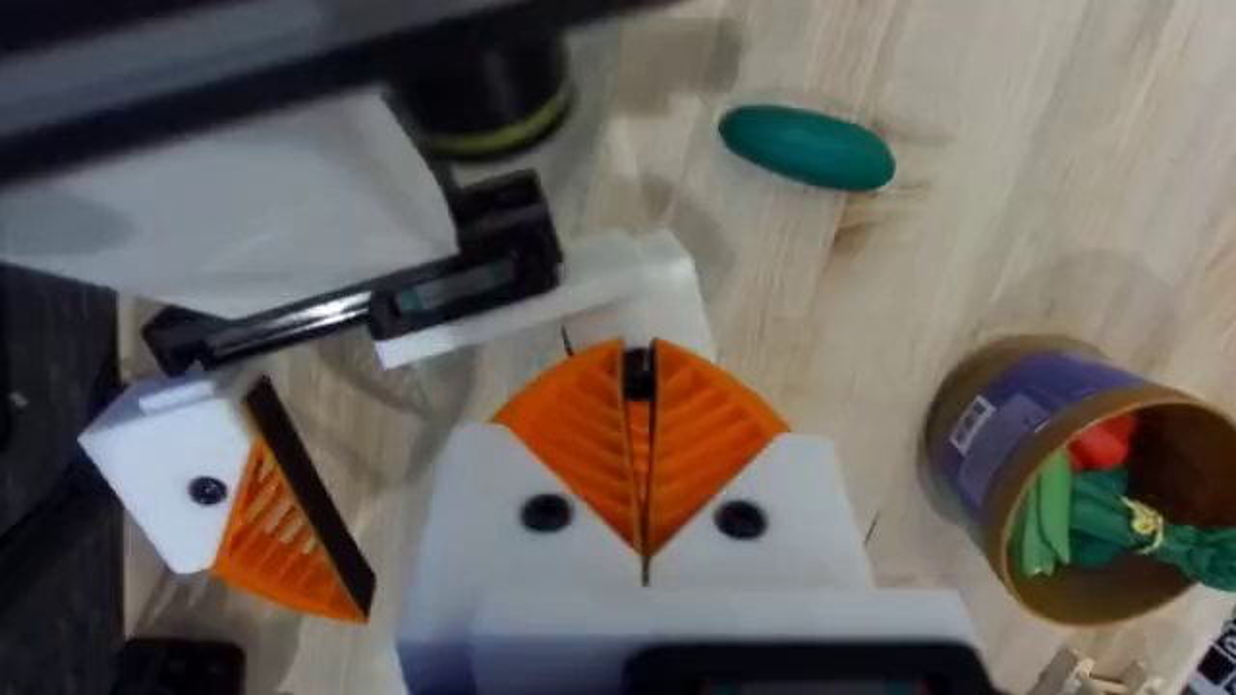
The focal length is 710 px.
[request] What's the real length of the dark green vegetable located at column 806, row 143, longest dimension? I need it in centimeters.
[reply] about 9.2 cm
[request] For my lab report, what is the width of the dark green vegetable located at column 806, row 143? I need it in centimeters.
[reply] about 3.4 cm
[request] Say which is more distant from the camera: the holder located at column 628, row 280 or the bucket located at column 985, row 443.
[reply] the bucket
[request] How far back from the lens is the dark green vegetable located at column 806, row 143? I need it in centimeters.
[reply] about 33.4 cm
